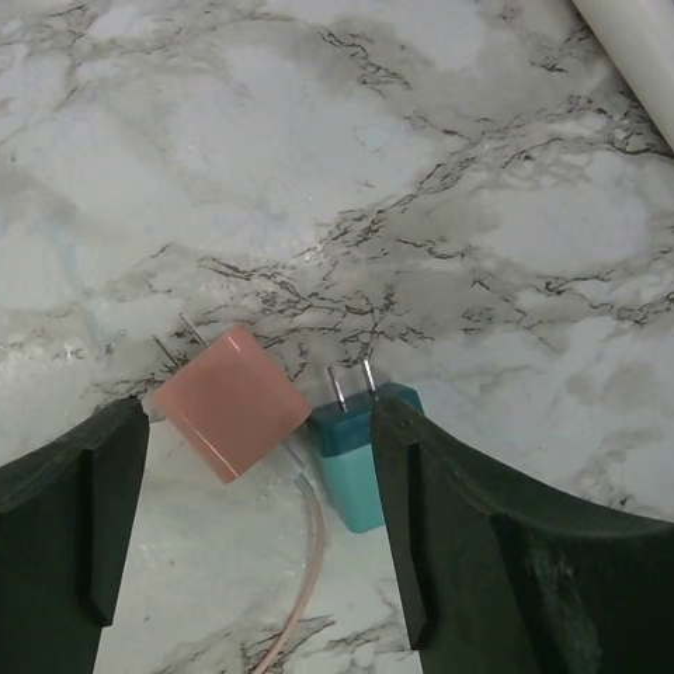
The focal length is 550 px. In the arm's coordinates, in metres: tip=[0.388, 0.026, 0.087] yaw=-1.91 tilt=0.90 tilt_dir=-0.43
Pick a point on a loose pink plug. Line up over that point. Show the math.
Loose pink plug: at (232, 400)
Spot straight below the gripper: (250, 399)
Offset right in the picture ~ -0.006 m
Offset up in the picture ~ 0.000 m
Picture right, in the arm's axes = (cos(yaw), sin(yaw)) = (cos(-1.91), sin(-1.91)) = (-0.333, -0.943)
Picture up, in the arm's axes = (-sin(yaw), cos(yaw)) = (0.943, -0.333)
Move = offset right * picture right + offset up * picture up = -0.006 * (-0.333, -0.943) + 0.000 * (0.943, -0.333) = (0.002, 0.006) m
Target = tip + move = (0.388, 0.026) + (0.002, 0.006) = (0.390, 0.032) m
Length of the move = sqrt(0.002**2 + 0.006**2) = 0.006 m
Lined up already (within 0.02 m)? 0.006 < 0.02, so yes
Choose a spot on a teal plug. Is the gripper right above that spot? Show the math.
Teal plug: at (355, 450)
Spot straight below the gripper: (250, 399)
Offset right in the picture ~ 0.037 m
Offset up in the picture ~ -0.019 m
Picture right, in the arm's axes = (cos(yaw), sin(yaw)) = (cos(-1.91), sin(-1.91)) = (-0.333, -0.943)
Picture up, in the arm's axes = (-sin(yaw), cos(yaw)) = (0.943, -0.333)
Move = offset right * picture right + offset up * picture up = 0.037 * (-0.333, -0.943) + (-0.019) * (0.943, -0.333) = (-0.030, -0.029) m
Target = tip + move = (0.388, 0.026) + (-0.030, -0.029) = (0.358, -0.003) m
Length of the move = sqrt((-0.030)**2 + (-0.029)**2) = 0.042 m
Lined up (within 0.02 m)? 0.042 >= 0.02, so no
